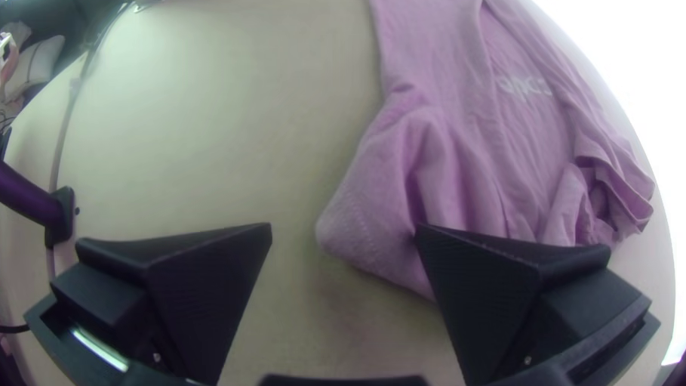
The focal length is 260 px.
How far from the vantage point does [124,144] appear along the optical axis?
143 millimetres

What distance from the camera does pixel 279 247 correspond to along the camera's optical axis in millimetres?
131

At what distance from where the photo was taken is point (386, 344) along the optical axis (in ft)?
0.38

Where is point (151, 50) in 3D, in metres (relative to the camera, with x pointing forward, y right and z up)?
(0.178, -0.196, 0.135)

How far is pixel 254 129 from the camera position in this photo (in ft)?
0.50

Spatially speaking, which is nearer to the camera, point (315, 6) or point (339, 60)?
point (339, 60)

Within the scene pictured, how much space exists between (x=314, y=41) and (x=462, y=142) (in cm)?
14.1

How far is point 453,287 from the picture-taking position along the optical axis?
7.9 cm

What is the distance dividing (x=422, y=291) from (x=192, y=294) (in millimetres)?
102

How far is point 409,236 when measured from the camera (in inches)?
4.31

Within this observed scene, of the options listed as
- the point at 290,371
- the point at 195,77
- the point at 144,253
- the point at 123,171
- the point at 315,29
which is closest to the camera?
the point at 144,253

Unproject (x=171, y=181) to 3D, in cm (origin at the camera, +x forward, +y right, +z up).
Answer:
(13.7, -10.7, 0.4)

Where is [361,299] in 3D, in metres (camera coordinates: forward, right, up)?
(0.125, 0.009, -0.055)

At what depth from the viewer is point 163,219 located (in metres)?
0.13

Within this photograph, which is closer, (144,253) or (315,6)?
(144,253)

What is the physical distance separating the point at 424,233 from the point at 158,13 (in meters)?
0.37

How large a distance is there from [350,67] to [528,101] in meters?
0.17

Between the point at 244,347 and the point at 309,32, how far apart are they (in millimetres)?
234

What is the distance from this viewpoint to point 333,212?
0.11 metres

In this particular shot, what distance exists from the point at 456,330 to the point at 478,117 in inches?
5.72

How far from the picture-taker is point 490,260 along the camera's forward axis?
0.06 m

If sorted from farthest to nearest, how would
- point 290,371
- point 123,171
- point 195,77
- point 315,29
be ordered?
point 315,29
point 195,77
point 123,171
point 290,371

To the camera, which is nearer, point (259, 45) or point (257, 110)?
point (257, 110)
